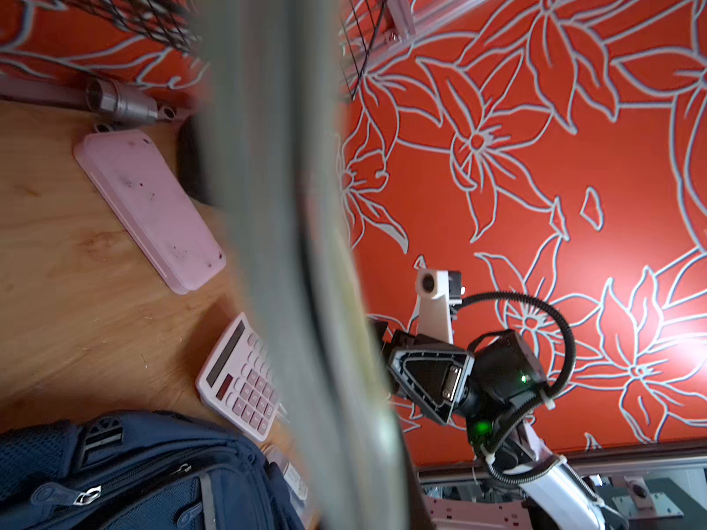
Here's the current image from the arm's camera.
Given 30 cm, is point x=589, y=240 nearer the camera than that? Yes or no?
No.
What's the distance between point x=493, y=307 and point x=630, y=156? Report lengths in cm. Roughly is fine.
38 cm or so.
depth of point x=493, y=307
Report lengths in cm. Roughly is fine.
That's 69 cm.
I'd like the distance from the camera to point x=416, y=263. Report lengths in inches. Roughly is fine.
28 in.
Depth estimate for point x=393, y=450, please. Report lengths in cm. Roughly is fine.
Around 9 cm.
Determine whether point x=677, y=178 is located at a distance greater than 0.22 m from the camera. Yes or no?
Yes.
